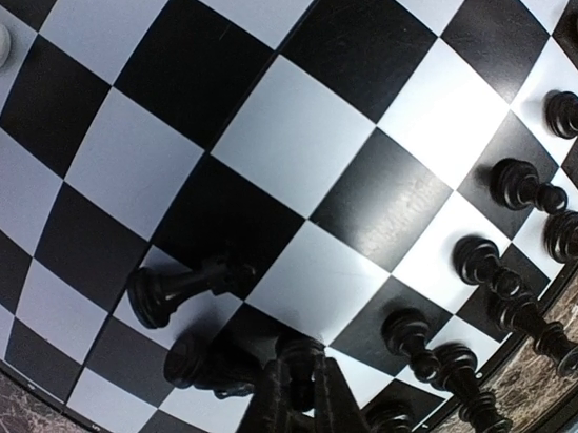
Is the small black pawn at (566, 115) sitting left or right of the fingertips?
Right.
I need the approach-axis distance from the fingertips to the small black pawn at (566, 115). Answer in mm.
29 mm.
What vertical correction in the tool frame aligns the tool tip with the small black pawn at (566, 115)? Answer in mm.
Up 70 mm.
